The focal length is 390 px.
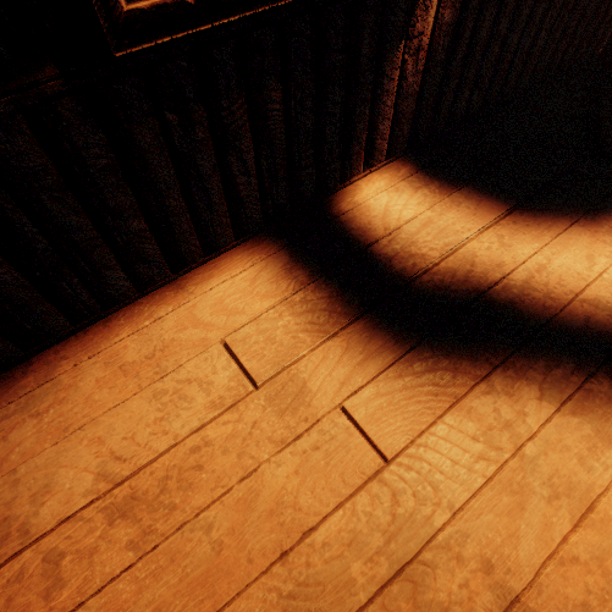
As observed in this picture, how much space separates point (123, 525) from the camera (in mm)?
1174

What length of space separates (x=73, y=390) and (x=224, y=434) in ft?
1.94

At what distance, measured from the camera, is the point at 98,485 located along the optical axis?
48.9 inches

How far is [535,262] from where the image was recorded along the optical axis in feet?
5.68

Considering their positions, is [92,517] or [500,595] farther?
[92,517]

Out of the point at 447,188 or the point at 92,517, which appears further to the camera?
the point at 447,188

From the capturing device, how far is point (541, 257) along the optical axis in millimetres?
1748

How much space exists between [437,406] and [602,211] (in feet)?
4.55

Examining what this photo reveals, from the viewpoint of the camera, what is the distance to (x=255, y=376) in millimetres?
1445

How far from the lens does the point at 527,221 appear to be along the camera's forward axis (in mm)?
1875

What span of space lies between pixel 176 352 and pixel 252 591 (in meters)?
0.84

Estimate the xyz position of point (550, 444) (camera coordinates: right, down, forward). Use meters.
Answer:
(0.83, 0.47, 1.28)

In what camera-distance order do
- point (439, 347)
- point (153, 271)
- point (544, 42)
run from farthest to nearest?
point (544, 42) > point (153, 271) > point (439, 347)

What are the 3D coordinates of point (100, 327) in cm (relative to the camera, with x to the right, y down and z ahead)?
(-82, 9, 158)

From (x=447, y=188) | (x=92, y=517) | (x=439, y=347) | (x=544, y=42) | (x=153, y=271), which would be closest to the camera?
(x=92, y=517)

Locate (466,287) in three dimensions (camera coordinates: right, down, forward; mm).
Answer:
(687, -74, 1660)

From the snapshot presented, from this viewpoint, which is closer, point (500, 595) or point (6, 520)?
point (500, 595)

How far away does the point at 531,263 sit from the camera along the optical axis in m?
1.73

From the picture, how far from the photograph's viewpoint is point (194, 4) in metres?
1.06

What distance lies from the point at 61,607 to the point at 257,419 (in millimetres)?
733

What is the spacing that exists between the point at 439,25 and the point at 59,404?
2.14 metres

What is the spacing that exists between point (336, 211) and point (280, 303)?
60cm

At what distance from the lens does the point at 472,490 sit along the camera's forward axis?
1.20 meters
